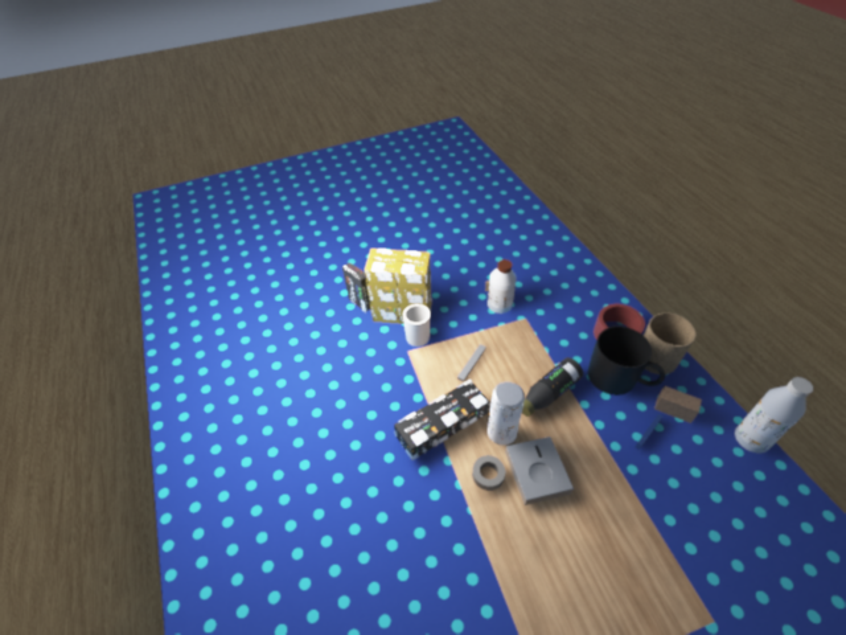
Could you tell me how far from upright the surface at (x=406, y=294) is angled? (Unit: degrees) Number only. 0
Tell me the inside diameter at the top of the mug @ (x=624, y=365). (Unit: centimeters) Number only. 9
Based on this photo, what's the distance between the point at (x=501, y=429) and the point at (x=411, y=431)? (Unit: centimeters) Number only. 16
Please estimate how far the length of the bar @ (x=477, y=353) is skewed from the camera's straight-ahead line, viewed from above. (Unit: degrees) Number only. 34
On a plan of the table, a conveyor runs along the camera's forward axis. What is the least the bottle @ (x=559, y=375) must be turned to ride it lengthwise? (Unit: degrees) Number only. 51
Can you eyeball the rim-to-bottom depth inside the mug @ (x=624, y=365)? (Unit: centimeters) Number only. 9
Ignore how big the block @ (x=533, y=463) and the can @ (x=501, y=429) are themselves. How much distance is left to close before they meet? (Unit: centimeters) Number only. 1
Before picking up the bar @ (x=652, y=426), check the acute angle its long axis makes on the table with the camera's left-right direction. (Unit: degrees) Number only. 47
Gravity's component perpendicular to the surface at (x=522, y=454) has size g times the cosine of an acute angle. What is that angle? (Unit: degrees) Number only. 0
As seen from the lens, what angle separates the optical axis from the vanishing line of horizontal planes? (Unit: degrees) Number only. 49
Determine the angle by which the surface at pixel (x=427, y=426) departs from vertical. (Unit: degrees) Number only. 90
